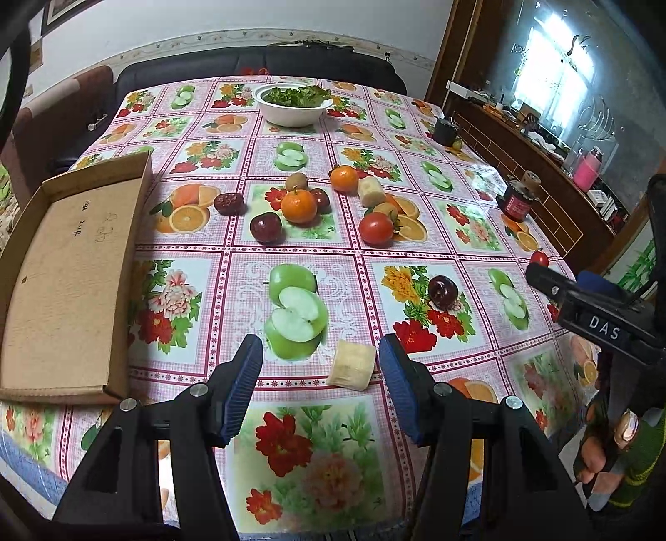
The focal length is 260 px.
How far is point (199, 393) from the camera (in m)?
0.071
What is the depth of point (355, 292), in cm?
21.6
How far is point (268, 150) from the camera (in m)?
0.344
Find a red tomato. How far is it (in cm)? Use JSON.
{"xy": [375, 229], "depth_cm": 23.9}
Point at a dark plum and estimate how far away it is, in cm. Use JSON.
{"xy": [443, 292], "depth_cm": 20.6}
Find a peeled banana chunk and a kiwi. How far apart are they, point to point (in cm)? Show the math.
Peeled banana chunk: pixel (352, 365), depth ≈ 14.9 cm
Kiwi: pixel (296, 182), depth ≈ 27.4 cm
Offset in the image plane ≈ 16.4 cm
Depth offset = 27.4 − 14.9 = 12.5 cm
Distance = √(offset in the image plane² + depth offset²) = √(16.4² + 12.5²) = 20.6 cm
